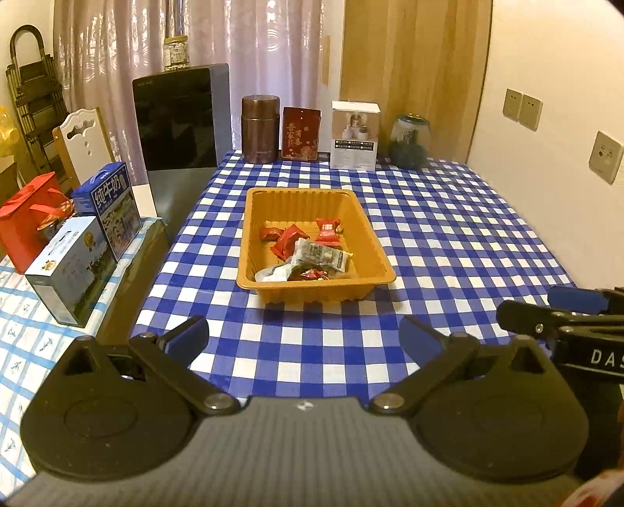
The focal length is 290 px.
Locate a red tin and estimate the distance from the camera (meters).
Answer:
(301,133), 0.795 meters

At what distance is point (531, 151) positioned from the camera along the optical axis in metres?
0.59

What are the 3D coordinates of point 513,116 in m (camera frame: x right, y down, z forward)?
(0.630, -0.391, 0.637)

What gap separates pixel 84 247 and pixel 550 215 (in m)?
1.27

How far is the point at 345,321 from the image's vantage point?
39.9 centimetres

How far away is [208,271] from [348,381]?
0.923ft

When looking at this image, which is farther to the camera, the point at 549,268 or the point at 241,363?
the point at 549,268

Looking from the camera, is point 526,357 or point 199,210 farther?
point 199,210

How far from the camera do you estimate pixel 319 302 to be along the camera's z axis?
0.43 meters

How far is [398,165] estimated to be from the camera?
2.795 feet

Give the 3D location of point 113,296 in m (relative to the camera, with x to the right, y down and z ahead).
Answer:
(-0.586, 0.153, 0.748)

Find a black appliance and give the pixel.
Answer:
(179, 121)

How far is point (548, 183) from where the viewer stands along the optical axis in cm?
53.9

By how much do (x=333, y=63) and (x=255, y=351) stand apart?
0.98 metres

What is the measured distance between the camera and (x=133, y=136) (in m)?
1.68

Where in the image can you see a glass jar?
[410, 140]

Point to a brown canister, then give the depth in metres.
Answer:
(260, 129), 0.771 metres

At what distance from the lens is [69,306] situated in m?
0.58

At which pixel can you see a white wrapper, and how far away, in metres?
[271,273], 0.428 metres

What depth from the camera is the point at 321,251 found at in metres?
0.47

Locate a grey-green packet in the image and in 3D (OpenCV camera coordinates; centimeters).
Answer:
[322, 254], at (3.0, 1.2, 46.6)

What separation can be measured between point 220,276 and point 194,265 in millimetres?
59
